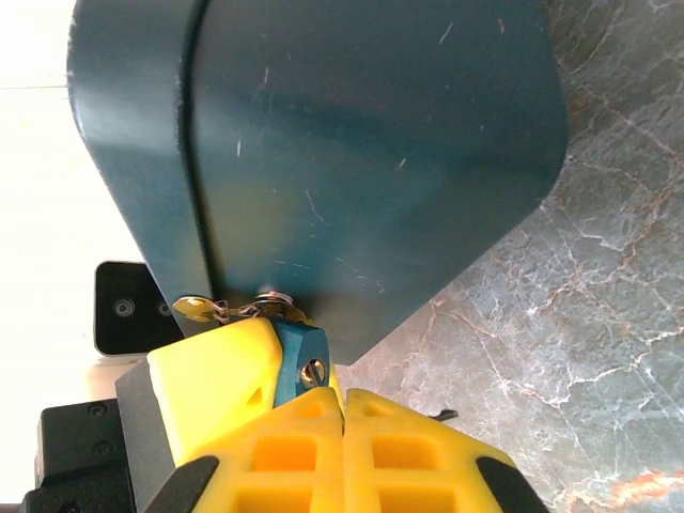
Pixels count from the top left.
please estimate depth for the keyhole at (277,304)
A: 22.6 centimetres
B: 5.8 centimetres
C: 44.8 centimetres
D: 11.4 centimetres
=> D
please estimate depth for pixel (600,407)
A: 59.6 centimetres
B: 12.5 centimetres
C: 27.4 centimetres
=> B
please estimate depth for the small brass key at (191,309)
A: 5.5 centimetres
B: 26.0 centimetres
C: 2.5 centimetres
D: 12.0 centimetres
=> D
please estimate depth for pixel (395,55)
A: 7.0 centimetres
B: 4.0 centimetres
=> A
